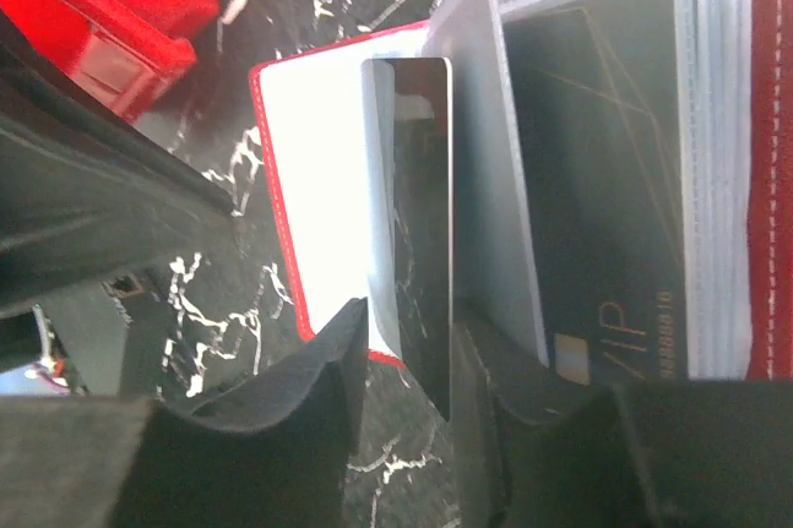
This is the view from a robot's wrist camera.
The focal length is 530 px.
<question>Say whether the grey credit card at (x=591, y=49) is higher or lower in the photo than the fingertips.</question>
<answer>In the photo, the grey credit card at (x=591, y=49) appears higher than the fingertips.</answer>
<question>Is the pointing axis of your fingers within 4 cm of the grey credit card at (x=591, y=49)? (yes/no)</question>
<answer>No.</answer>
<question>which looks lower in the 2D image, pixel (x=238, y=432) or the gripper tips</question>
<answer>Pixel (x=238, y=432) is lower in the 2D image.</answer>
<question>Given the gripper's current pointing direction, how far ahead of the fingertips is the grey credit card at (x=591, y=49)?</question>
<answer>Estimated 0.3 in.</answer>
